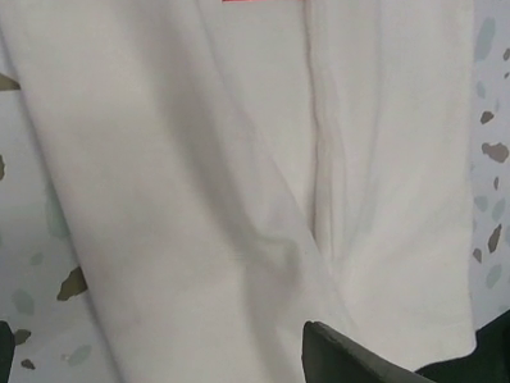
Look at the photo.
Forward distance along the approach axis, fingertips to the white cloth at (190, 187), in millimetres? Approx. 83 mm.
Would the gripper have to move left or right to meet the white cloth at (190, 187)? Right, judging by the image.
